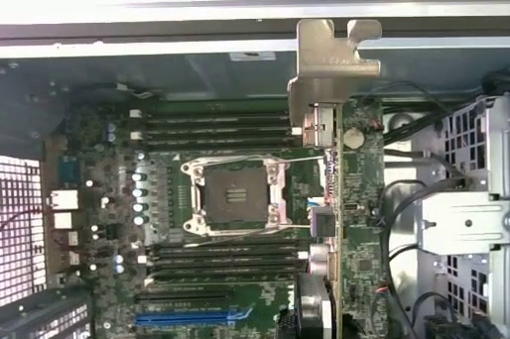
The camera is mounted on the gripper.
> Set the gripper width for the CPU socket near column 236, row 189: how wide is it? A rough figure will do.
0.09m.
